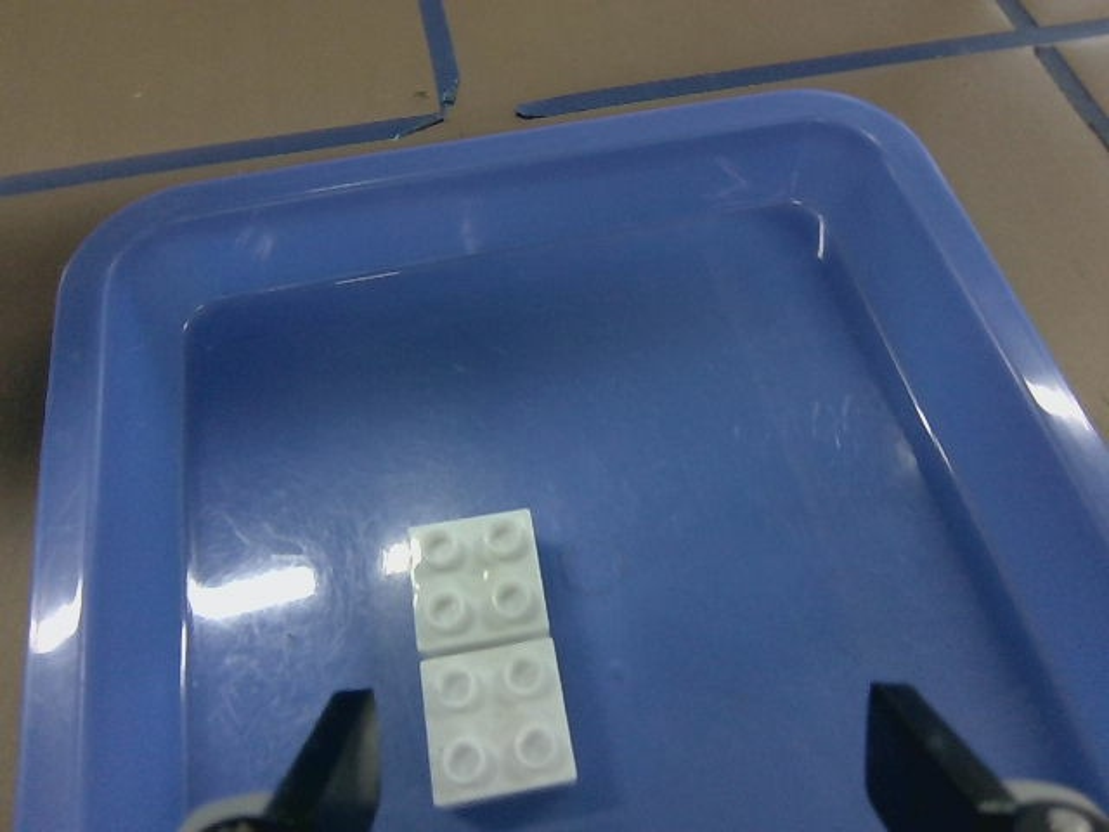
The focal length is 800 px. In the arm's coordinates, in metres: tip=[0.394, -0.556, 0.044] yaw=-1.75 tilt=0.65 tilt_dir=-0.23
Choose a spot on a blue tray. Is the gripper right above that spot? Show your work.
Blue tray: at (721, 337)
Going straight down, the gripper lands at: (604, 746)
Error right in the image ~ 0.042 m
Error up in the image ~ 0.119 m
Image right, in the arm's axes = (cos(yaw), sin(yaw)) = (cos(-1.75), sin(-1.75)) = (-0.178, -0.984)
Image up, in the arm's axes = (-sin(yaw), cos(yaw)) = (0.984, -0.178)
Move = error right * image right + error up * image up = 0.042 * (-0.178, -0.984) + 0.119 * (0.984, -0.178) = (0.110, -0.063) m
New position = tip + move = (0.394, -0.556) + (0.110, -0.063) = (0.504, -0.619) m
Distance to move = sqrt(0.110**2 + (-0.063)**2) = 0.127 m
Lined up (within 0.02 m)? 0.127 >= 0.02, so no
